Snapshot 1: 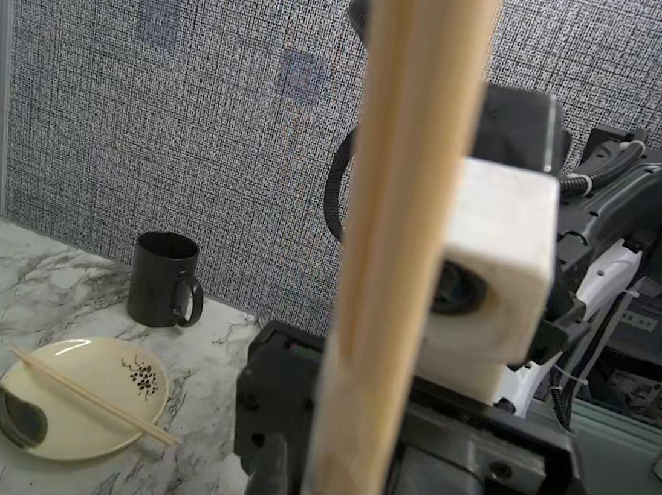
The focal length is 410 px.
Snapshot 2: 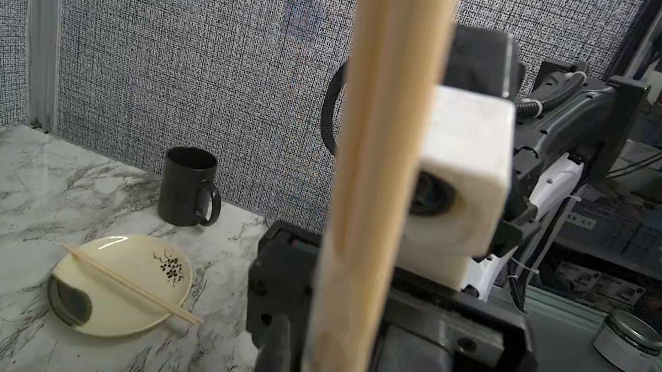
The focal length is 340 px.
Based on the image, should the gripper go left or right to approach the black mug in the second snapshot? left
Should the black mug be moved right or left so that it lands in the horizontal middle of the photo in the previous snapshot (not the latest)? right
